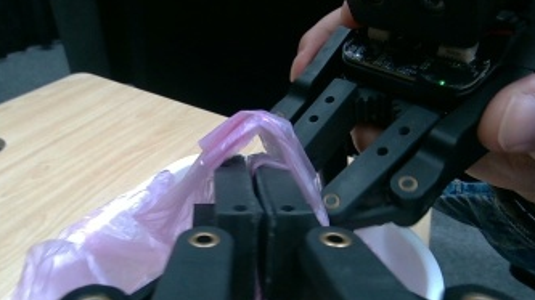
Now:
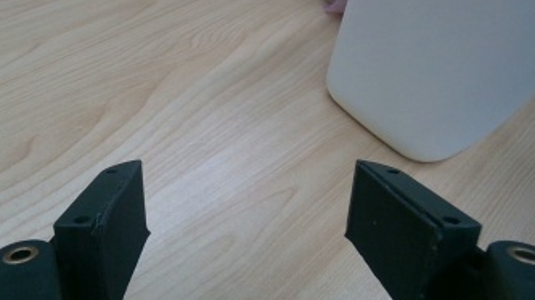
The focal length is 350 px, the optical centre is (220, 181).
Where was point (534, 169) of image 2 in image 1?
out of view
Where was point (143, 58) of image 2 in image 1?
out of view
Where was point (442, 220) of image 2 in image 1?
on the gripper
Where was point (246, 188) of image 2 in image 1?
out of view
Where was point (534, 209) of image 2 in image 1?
out of view
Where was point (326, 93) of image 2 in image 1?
out of view
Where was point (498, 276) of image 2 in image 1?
on the gripper
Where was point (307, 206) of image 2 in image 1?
out of view
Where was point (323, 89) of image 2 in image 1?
out of view
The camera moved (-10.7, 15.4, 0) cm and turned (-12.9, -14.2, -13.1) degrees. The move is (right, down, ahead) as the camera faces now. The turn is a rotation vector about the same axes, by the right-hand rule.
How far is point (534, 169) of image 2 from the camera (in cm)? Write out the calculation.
Same point in image 1: out of view, so can't triangulate
Depth ≈ 22.4 cm
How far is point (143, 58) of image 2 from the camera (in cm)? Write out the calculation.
Same point in image 1: out of view, so can't triangulate
Depth ≈ 27.5 cm
